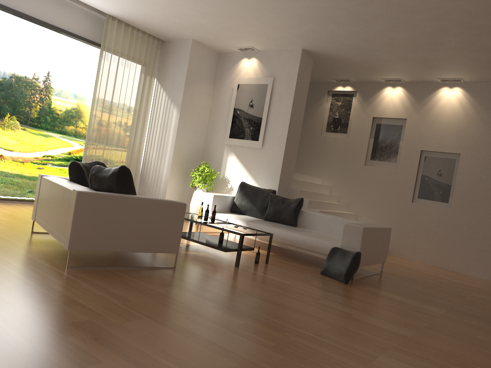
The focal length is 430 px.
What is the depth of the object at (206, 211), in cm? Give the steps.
Edges: (208, 204), (205, 221)
True size ≈ 24.9 cm
Apparent size = √((208 - 205)² + (221 - 204)²) = 17 px
Distance = focal length · true size / apparent size = 430 · 24.9 / 17 = 629.8 cm
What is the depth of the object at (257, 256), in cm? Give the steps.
Edges: (259, 246), (256, 264)
True size ≈ 24.5 cm
Apparent size = √((259 - 256)² + (264 - 246)²) = 18 px
Distance = focal length · true size / apparent size = 430 · 24.5 / 18 = 585.3 cm
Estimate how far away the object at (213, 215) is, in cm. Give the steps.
Edges: (215, 204), (212, 223)
True size ≈ 26.9 cm
Apparent size = √((215 - 212)² + (223 - 204)²) = 19 px
Distance = focal length · true size / apparent size = 430 · 26.9 / 19 = 608.8 cm
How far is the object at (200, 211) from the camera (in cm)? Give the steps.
Edges: (202, 201), (199, 220)
True size ≈ 26.5 cm
Apparent size = √((202 - 199)² + (220 - 201)²) = 19 px
Distance = focal length · true size / apparent size = 430 · 26.5 / 19 = 599.7 cm
